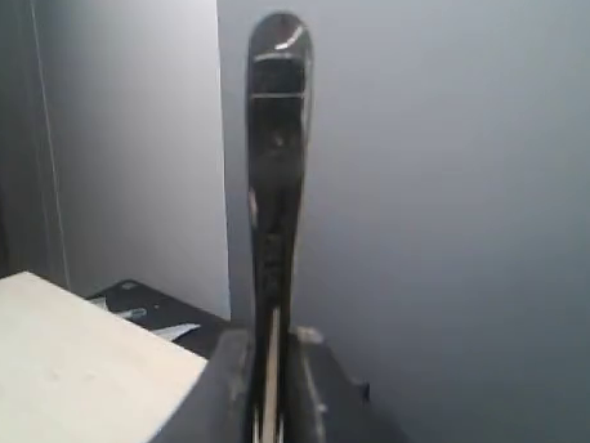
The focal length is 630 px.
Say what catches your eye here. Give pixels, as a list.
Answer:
- spoon (278, 117)

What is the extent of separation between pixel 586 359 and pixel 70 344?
527 mm

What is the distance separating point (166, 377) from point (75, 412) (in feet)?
0.294

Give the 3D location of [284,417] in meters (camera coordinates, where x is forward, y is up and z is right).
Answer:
(0.094, -0.029, -0.002)

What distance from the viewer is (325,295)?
836 mm

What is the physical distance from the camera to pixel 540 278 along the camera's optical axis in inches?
24.96

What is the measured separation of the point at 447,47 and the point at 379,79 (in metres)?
0.084

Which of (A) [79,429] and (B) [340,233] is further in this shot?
(B) [340,233]

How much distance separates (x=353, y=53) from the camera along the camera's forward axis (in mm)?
693

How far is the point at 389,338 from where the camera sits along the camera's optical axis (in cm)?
78.1

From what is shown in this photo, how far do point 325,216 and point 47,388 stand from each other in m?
0.372

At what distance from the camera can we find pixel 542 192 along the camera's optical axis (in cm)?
60.7

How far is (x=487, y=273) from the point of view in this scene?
2.195 ft

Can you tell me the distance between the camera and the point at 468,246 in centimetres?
67.4

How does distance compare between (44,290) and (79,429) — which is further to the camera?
(44,290)

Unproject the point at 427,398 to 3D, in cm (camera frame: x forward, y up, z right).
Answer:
(76.7, -21.0, 15.6)

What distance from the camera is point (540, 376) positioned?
0.664 m
